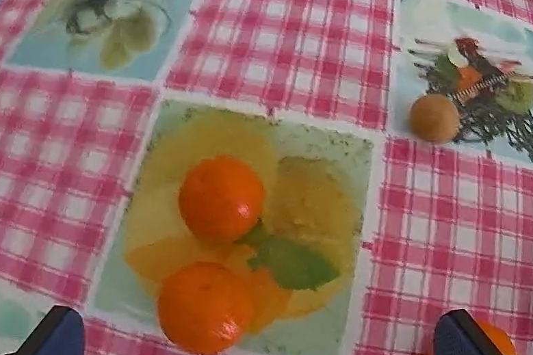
Measure the width of the orange located at (219, 200) from the image. In millimeters, please. Just the number.
36
If I'm looking through this camera, how far away is the brown fruit located at (432, 116) in millimeters? Just the number.
193
